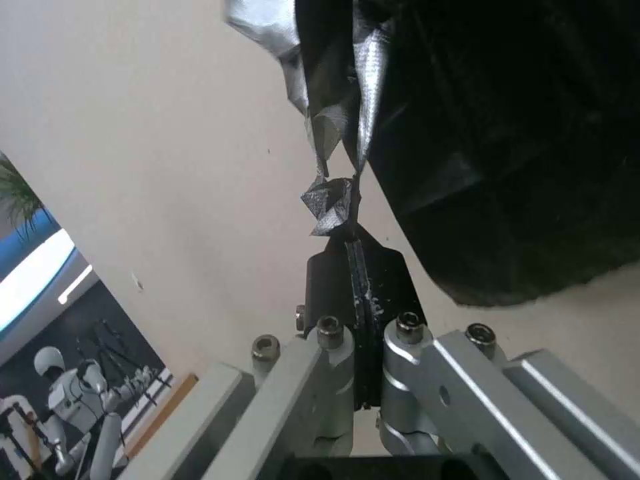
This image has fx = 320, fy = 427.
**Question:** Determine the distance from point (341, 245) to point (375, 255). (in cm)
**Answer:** 1.6 centimeters

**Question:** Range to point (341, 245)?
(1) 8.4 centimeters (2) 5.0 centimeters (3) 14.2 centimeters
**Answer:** 3

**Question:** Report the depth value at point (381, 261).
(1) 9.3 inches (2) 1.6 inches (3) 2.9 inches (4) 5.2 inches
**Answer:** 4

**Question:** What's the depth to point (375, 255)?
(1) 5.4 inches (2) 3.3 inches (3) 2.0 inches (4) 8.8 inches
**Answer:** 1

